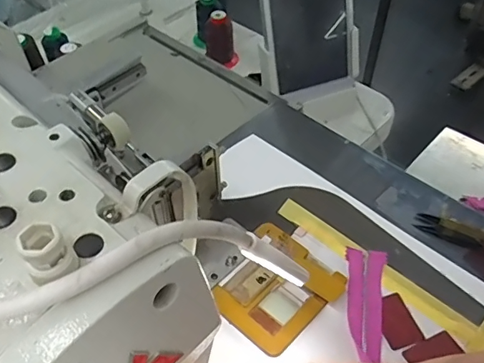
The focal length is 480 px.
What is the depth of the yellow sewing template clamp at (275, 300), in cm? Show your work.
Opposite edges: (307, 249), (243, 335)
True span ≈ 10.6 cm
Span in the image = √((307 − 243)² + (335 − 249)²) = 107 px
Distance = focal length × true span / span in the image = 480 × 10.6 / 107 = 47.6 cm
